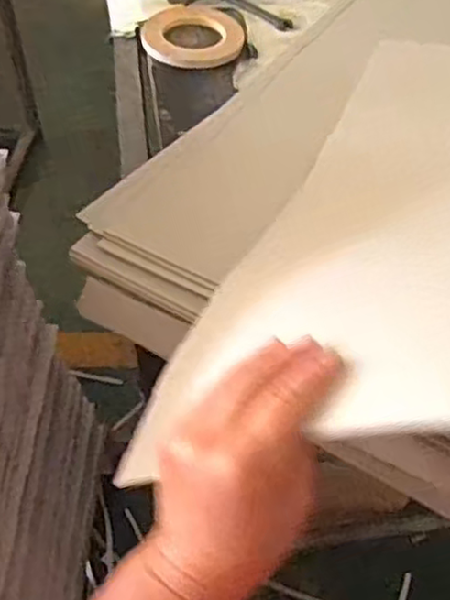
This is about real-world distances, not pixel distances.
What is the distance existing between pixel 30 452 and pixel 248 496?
0.785m

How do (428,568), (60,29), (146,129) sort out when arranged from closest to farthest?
(146,129)
(428,568)
(60,29)

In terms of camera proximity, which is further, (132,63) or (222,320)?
(132,63)

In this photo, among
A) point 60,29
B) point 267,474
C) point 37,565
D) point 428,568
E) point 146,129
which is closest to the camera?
point 267,474

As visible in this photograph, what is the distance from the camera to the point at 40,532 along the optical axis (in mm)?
1050

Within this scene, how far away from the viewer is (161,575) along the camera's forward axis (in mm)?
313

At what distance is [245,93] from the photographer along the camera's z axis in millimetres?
802

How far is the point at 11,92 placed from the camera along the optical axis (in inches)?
81.72

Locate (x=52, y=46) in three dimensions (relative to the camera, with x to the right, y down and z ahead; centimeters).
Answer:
(-52.3, -77.4, 217.0)

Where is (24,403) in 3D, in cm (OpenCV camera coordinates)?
(-28.6, 14.9, 99.9)

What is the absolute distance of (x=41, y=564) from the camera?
1.042 m

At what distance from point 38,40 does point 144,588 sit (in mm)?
2121

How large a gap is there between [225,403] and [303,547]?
118.5 cm

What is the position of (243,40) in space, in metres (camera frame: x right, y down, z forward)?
(0.024, -0.326, 0.879)

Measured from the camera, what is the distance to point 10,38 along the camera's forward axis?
1.981 m

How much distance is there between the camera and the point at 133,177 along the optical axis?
2.236ft

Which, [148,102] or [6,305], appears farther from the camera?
[6,305]

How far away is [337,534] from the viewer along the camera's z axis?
4.593ft

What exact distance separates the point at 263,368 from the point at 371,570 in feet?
3.934

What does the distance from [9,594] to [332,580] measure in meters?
0.710

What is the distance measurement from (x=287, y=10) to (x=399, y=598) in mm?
1108

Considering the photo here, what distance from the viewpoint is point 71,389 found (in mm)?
1258
